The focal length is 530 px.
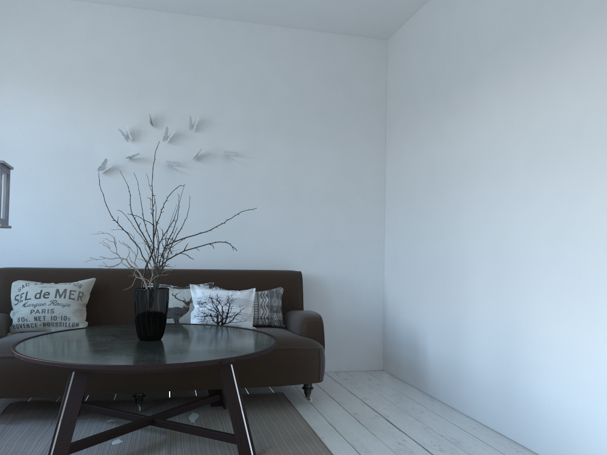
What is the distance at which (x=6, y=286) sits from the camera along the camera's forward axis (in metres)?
3.54

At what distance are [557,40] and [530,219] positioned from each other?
87cm

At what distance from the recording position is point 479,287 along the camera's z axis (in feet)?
10.3

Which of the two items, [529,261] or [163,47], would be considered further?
[163,47]

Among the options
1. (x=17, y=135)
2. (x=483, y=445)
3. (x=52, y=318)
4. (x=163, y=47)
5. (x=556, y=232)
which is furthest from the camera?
(x=163, y=47)

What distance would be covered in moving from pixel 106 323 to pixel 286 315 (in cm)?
125

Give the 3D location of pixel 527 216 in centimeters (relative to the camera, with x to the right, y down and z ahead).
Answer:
(115, -6, 275)

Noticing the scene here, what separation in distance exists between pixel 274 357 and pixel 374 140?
2.15 metres

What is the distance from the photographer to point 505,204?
9.62ft

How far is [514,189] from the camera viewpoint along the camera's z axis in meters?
2.86

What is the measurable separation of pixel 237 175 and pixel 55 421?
84.4 inches

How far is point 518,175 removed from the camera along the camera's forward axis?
2.83m

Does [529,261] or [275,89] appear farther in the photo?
[275,89]

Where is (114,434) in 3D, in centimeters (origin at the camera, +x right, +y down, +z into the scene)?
(-89, 98, 250)

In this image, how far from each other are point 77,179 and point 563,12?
327cm

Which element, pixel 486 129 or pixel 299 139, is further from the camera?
pixel 299 139

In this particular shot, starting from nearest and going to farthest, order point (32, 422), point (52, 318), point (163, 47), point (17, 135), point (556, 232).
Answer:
point (556, 232) → point (32, 422) → point (52, 318) → point (17, 135) → point (163, 47)

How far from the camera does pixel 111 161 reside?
399cm

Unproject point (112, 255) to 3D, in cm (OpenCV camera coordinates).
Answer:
(-142, 21, 396)

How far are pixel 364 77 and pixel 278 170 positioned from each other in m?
1.11

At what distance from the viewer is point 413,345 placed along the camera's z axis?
3936 millimetres

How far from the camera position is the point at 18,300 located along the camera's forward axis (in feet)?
11.3

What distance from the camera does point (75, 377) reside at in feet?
7.58
